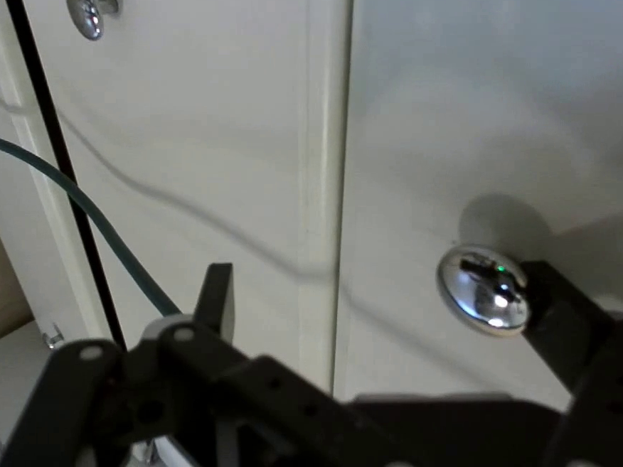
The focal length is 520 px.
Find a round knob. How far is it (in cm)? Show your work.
Position in the image: (482, 281)
Endpoints: (438, 266), (529, 311)
Span in the image = sqrt((529 - 438)^2 + (311 - 266)^2) = 102 px
Actual span: about 3.1 cm
Depth = focal length * actual span / span in the image = 520 * 3.1 / 102 = 15.8 cm
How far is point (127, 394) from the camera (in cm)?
11.1
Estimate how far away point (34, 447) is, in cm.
8.3
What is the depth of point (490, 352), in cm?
19.5
